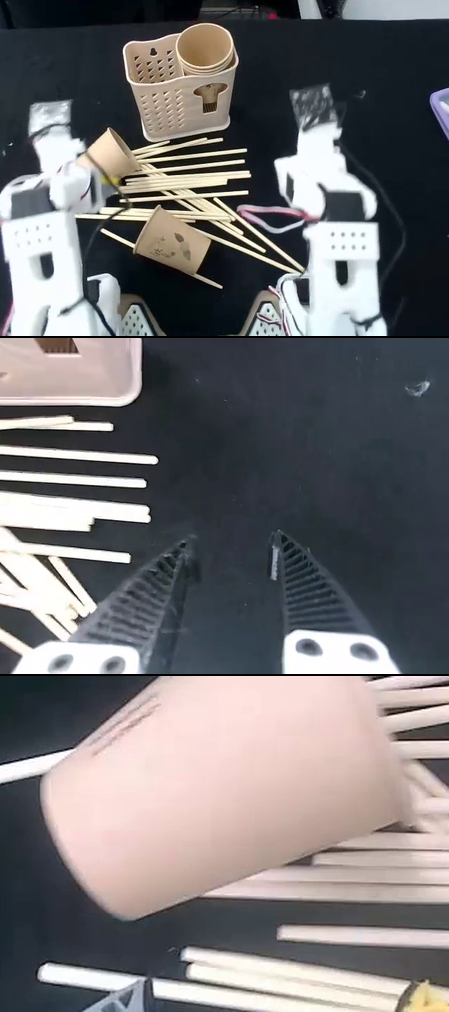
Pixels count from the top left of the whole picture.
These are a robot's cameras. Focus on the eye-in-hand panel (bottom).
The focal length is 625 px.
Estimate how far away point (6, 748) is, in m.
0.223
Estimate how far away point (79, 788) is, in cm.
17.2
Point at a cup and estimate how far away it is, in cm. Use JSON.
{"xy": [219, 761], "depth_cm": 15.8}
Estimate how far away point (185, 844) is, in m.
0.170
